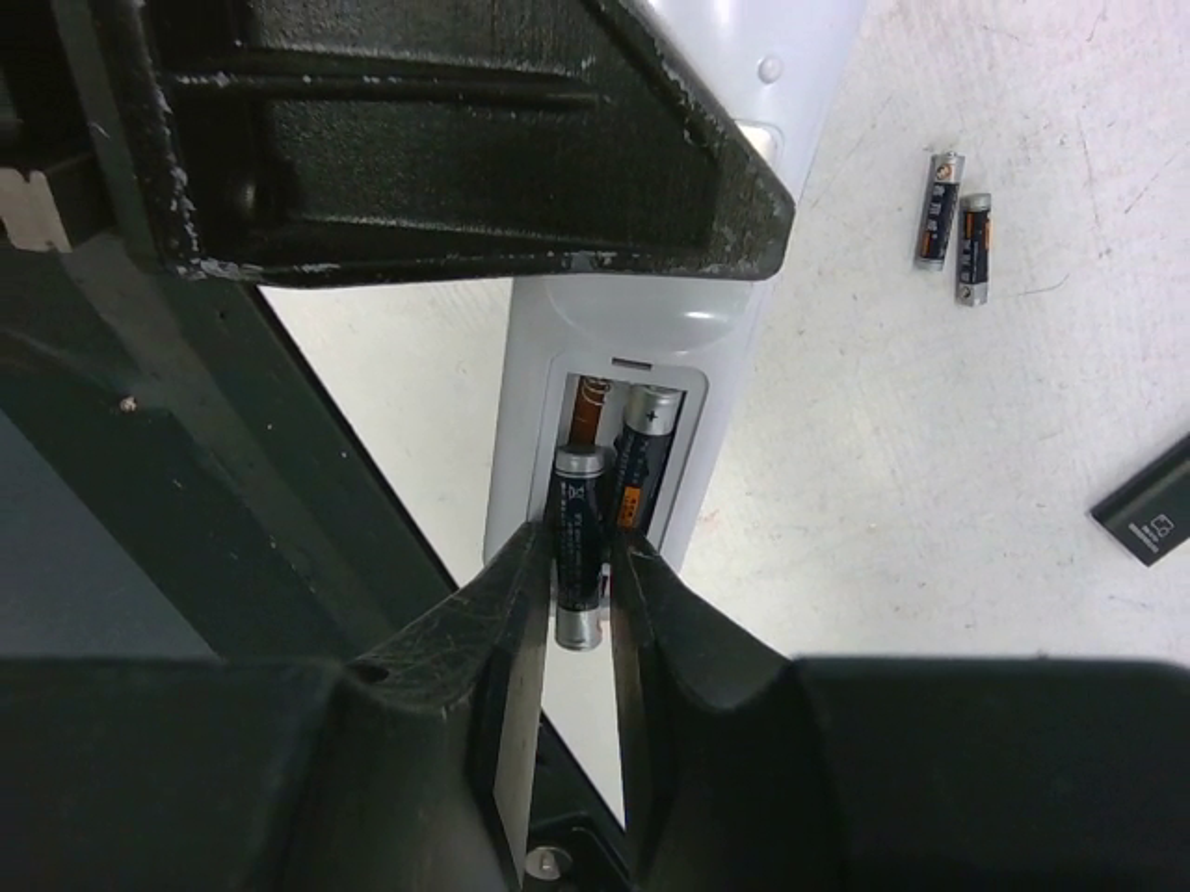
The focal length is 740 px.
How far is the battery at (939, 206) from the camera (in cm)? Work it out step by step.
True size: about 4.2 cm
Edges: (929, 268), (949, 152)
Size in pixels = sqrt((949 - 929)^2 + (268 - 152)^2) = 118 px
Depth = focal length * true size / size in pixels = 740 * 4.2 / 118 = 26.3 cm
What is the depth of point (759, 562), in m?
0.353
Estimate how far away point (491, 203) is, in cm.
9.9
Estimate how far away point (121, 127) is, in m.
0.080
